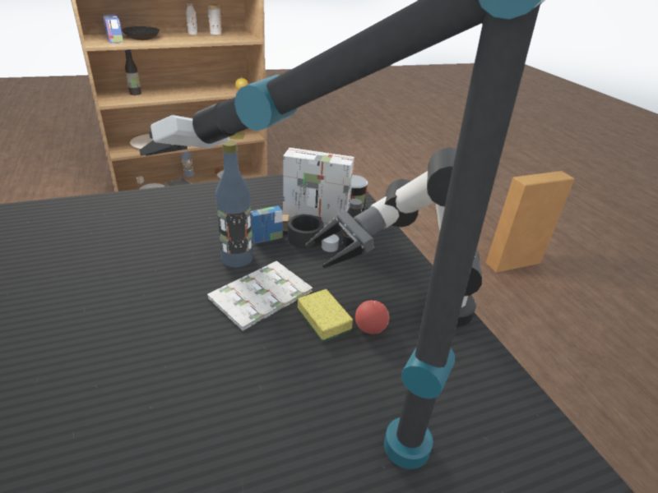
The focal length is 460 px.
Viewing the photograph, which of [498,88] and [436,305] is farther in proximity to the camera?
[436,305]

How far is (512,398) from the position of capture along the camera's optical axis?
2.769 feet

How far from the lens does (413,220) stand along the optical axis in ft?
3.451

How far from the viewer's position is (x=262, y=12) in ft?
7.923

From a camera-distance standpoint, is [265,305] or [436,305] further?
[265,305]

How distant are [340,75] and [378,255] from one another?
29.11 inches

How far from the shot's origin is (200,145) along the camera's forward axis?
693 millimetres

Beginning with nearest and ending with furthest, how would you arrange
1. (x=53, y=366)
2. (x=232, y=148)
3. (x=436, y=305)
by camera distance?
(x=436, y=305) < (x=53, y=366) < (x=232, y=148)

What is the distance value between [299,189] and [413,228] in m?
1.503

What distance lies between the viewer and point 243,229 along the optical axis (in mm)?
1062

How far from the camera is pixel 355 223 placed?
103.7 cm

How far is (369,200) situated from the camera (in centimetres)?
142.9

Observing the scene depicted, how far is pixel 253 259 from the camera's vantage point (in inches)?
45.00

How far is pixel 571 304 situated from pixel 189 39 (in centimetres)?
231.6

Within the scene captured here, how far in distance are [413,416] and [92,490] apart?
47.5 centimetres

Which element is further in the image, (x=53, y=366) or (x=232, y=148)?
(x=232, y=148)

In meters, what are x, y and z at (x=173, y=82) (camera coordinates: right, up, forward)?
(-0.904, 0.952, 2.675)

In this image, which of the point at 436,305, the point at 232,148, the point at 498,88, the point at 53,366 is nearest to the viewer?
the point at 498,88

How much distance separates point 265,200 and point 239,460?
82.0 cm

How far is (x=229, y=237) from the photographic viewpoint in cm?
106.4

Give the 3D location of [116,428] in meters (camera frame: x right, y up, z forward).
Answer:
(-0.345, -0.295, 0.747)

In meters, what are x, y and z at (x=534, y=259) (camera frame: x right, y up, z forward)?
(1.053, -0.065, 2.367)

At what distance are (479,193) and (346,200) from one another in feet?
2.515
